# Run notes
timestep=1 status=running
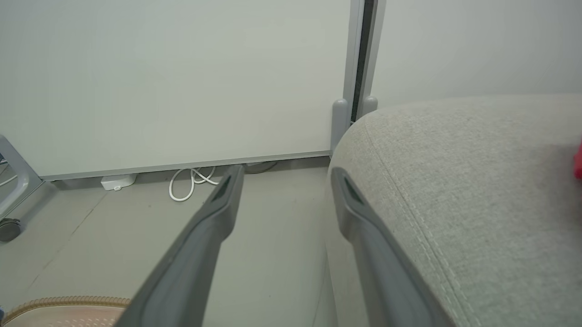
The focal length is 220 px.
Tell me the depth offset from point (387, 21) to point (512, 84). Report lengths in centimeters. Roughly 9.4 cm farther from the camera.
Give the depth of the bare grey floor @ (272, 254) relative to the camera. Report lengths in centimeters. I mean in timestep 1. Roughly 50.9 cm from the viewpoint.
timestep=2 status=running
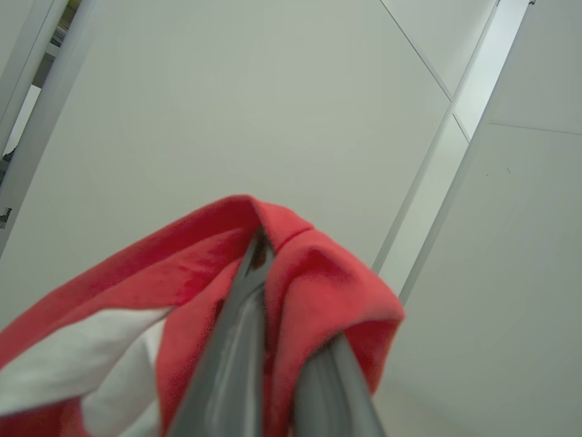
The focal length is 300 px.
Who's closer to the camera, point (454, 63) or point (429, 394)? Closer: point (429, 394)
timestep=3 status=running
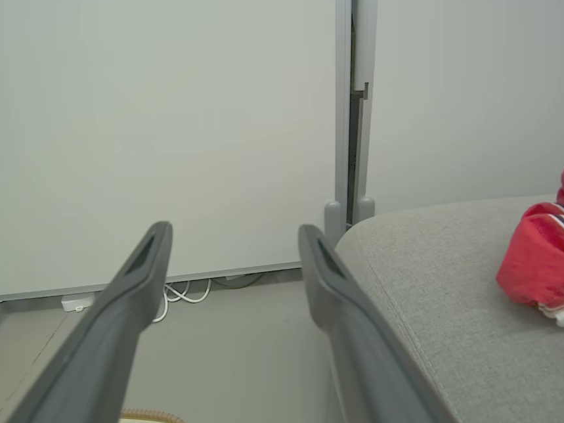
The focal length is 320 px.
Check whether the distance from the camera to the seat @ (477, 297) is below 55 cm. Yes
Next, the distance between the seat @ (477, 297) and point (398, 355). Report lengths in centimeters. Around 29.5 cm.
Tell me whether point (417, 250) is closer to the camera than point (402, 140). Yes
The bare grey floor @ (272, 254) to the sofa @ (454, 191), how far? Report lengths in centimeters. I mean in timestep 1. It comes to 42.5 cm.
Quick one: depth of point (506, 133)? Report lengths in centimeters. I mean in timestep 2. 80.2 cm.
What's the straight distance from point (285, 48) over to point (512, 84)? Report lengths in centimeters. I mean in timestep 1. approx 61.9 cm
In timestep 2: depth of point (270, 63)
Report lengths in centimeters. About 61.1 cm from the camera.
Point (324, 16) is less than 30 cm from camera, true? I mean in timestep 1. No
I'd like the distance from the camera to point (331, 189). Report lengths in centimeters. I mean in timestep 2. Its depth is about 87.0 cm.
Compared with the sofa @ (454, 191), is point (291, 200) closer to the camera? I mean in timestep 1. No
